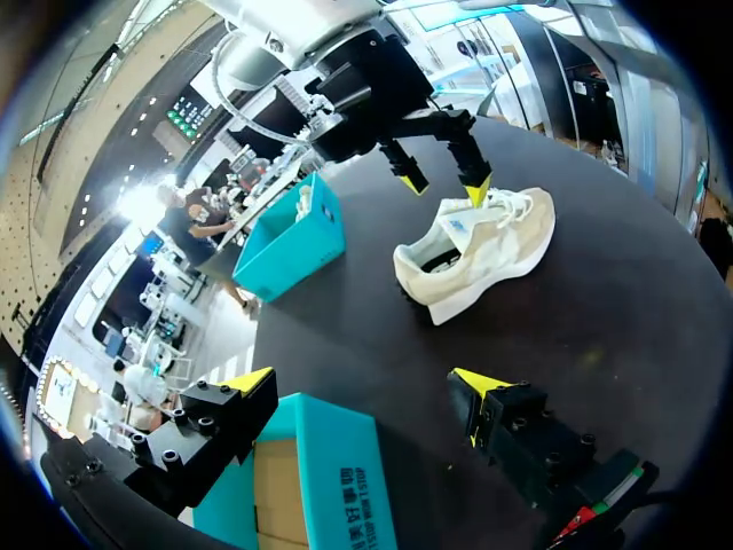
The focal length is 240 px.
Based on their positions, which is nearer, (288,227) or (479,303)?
(479,303)

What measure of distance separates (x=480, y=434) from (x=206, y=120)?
778.9cm

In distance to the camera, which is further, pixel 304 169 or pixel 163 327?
pixel 163 327

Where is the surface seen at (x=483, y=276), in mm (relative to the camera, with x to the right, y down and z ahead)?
(162, -6, 299)

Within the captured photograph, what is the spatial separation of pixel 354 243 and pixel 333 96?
17.80 inches

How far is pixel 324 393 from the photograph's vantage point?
38.2cm

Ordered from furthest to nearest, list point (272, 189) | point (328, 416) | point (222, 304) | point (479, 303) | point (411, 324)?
1. point (222, 304)
2. point (272, 189)
3. point (411, 324)
4. point (479, 303)
5. point (328, 416)

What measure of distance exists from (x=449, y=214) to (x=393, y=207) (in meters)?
0.32

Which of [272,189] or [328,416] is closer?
[328,416]

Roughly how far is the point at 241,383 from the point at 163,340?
224.77 inches

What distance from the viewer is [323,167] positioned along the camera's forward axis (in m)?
2.48

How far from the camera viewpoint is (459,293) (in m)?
0.31

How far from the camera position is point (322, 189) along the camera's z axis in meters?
0.72

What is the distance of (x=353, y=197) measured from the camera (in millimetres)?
788

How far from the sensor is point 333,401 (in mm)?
363

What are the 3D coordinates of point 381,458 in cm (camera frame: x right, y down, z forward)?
(2.4, 23.8, 26.0)

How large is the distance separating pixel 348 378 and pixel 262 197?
2.54 metres

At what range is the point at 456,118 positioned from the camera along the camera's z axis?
0.476 feet

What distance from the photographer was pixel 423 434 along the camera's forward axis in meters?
0.26

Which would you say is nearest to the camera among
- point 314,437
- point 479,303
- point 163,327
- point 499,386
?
point 499,386

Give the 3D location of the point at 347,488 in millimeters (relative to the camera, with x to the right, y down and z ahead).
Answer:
(-17, 216, 183)

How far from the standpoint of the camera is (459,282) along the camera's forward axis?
29.3 cm

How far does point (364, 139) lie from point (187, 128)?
25.715 ft
